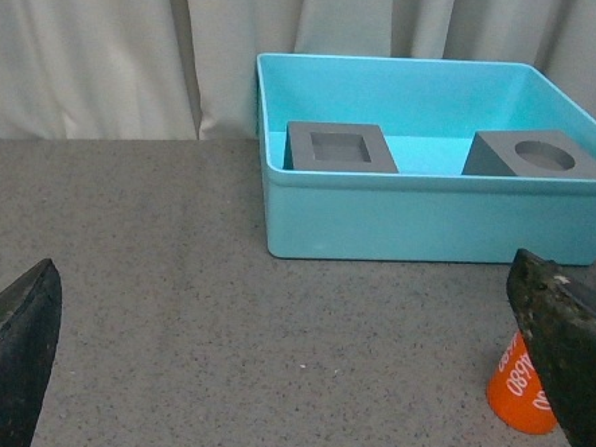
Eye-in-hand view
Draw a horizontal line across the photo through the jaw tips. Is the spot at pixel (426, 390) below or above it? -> The spot at pixel (426, 390) appears below the jaw tips in the photo.
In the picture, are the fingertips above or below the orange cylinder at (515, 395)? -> In the picture, the fingertips are above the orange cylinder at (515, 395).
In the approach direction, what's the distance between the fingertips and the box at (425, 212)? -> 28.7 cm along the approach axis.
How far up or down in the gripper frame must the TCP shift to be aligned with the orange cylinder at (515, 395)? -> You'd move 22.8 cm down.
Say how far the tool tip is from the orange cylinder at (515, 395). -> roughly 32.3 cm
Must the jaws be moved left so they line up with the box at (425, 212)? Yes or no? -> No.
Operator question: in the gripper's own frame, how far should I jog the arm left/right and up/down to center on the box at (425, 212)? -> The gripper should go 15.4 cm right and 18.1 cm down.
